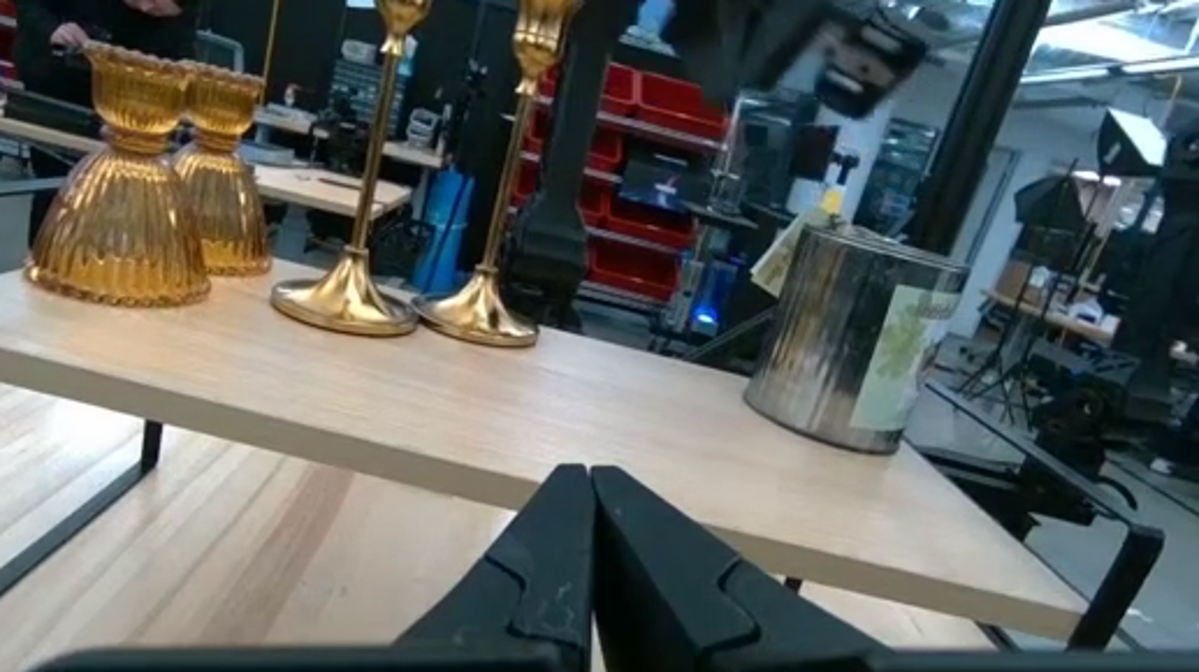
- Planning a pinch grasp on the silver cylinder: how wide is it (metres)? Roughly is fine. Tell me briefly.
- Around 0.07 m across.
